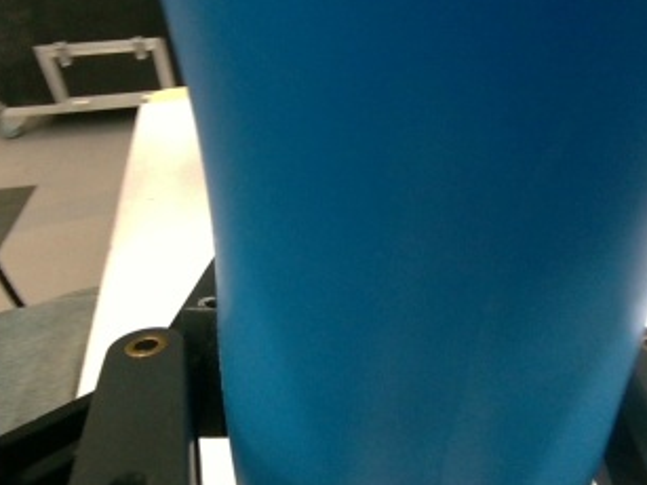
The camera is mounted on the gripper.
Less than 410 centimetres from the camera: is that where point (9, 123) is? Yes or no?
Yes
I want to know how far point (43, 98) is from the camera. Use cm.
164
What's the distance to point (441, 399) from the camera position, in cm?
5
